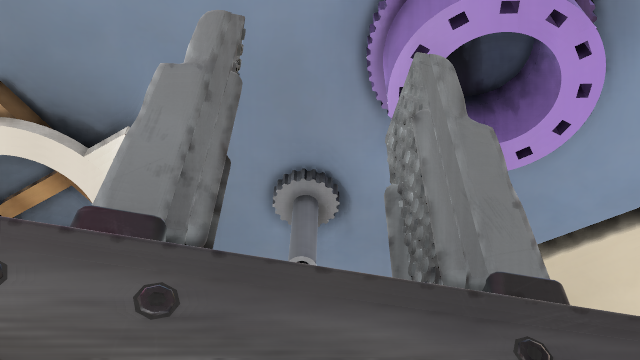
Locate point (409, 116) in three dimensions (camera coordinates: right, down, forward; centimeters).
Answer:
(2.2, -1.5, 13.8)

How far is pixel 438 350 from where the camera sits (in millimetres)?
64

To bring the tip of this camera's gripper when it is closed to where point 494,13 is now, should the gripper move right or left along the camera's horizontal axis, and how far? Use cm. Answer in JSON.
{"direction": "right", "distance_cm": 7.3}

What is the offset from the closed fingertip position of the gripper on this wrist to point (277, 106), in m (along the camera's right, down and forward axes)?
(-0.024, -0.016, 0.175)

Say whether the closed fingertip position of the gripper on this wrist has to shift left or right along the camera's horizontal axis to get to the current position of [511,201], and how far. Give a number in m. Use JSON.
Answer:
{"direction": "right", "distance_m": 0.035}

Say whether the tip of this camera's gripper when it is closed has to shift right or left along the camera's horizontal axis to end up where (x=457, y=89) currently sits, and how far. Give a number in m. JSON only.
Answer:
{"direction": "right", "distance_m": 0.032}

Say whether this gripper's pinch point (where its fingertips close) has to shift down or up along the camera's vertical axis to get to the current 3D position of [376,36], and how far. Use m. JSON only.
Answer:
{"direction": "up", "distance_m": 0.046}

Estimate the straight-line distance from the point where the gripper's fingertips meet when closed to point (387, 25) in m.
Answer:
0.145

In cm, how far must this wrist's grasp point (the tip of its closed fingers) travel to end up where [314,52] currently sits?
15.9

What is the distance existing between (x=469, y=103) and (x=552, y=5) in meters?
0.083

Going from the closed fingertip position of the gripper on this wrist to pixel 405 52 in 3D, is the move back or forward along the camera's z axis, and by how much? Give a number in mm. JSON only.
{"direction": "forward", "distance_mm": 101}

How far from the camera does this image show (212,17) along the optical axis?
0.134 metres

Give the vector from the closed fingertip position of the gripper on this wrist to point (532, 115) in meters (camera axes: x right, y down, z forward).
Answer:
(0.105, -0.006, 0.131)

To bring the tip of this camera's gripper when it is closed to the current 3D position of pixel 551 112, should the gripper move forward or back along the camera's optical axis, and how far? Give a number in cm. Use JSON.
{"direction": "forward", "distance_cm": 12.0}

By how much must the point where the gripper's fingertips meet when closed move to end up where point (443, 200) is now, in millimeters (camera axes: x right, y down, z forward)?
(22, 30, -49)

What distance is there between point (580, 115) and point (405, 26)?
0.309 ft

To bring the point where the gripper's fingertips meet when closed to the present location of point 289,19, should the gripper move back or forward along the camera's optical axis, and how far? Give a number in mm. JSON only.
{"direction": "forward", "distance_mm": 142}

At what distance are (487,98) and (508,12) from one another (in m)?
0.078

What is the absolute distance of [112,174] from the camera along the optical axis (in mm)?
88

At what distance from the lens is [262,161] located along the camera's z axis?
1.156 ft
